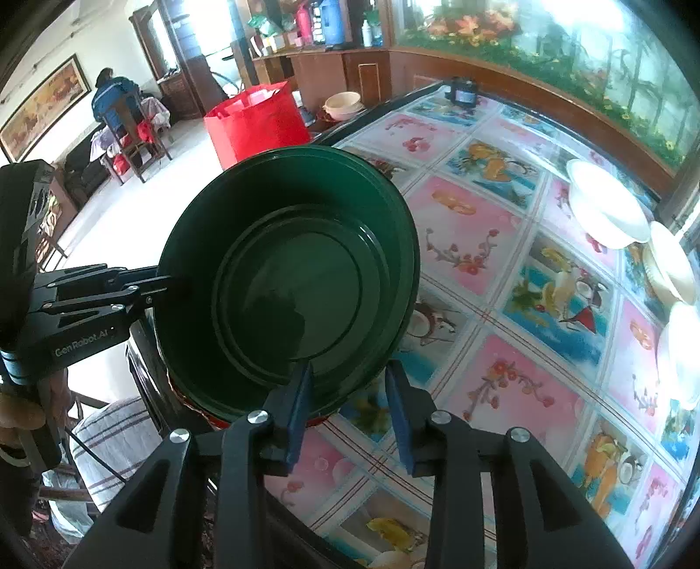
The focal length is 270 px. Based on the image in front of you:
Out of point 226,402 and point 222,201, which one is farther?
point 222,201

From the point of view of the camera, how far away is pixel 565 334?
0.187 metres

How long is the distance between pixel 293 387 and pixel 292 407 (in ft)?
0.041

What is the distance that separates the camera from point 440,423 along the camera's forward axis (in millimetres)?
72

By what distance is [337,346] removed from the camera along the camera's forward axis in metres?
0.168

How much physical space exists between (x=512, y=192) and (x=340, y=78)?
1.347 metres

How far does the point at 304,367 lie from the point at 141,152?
350.5 centimetres

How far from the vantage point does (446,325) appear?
0.210 m

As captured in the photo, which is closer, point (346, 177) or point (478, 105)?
point (346, 177)

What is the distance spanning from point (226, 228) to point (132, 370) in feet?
0.704

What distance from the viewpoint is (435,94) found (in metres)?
0.450

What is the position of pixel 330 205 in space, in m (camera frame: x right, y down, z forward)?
(-0.012, -0.064, 0.182)

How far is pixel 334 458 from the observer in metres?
0.168

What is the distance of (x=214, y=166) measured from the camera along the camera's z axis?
1.803 m

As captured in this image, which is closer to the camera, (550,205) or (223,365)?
(223,365)

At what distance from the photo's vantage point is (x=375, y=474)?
0.159 meters

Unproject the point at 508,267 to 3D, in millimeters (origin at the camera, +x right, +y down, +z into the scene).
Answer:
(157, -29, 228)
